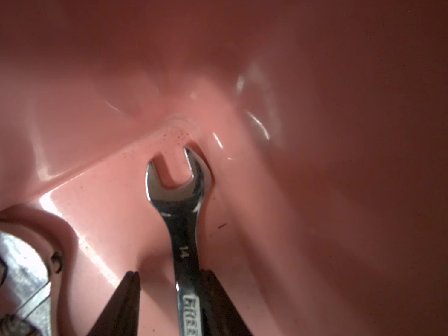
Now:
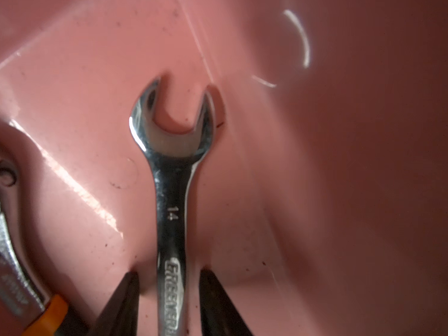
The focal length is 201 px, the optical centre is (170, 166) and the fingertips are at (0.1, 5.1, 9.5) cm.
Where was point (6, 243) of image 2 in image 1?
[46, 321]
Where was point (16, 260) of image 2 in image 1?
out of view
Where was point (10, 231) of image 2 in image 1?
[51, 310]
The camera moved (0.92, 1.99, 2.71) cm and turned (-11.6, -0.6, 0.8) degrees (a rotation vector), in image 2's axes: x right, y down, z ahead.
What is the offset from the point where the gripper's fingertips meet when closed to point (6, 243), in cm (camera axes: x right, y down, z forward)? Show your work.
In image 1: (46, 321)
Lens distortion: small
With the camera's turn undone = (46, 321) rotated by (11.6, 0.6, -0.8) degrees = (65, 265)
Disparity in x = 65 - 6 = 59 px
Pixels from centre = 65 - 170 = -105 px
Depth = (focal length × move right - pixels from centre × move ahead) / disparity = (201 × 0.92 - (-105) × 2.71) / 59 = (184.92 - (-284.55)) / 59 = 469.47 / 59 = 8.0 cm
Right of the camera ≈ -6.5 cm
Down from the camera ≈ 2.8 cm
From the fingertips = (right, down, depth) - fingertips = (-6.5, 2.8, 8.0) - (0.1, 5.1, 9.5) = (-6.6, -2.3, -1.5) cm
Is that point where the fingertips would close? no
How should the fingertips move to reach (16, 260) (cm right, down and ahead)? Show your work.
In image 1: out of view, so can't triangulate
Estimated depth ≈ 8.2 cm
Right of the camera ≈ -6.3 cm
Down from the camera ≈ 3.6 cm
From the fingertips = (right, down, depth) - fingertips = (-6.3, 3.6, 8.2) - (0.1, 5.1, 9.5) = (-6.4, -1.5, -1.3) cm
Is that point where the fingertips would close? no
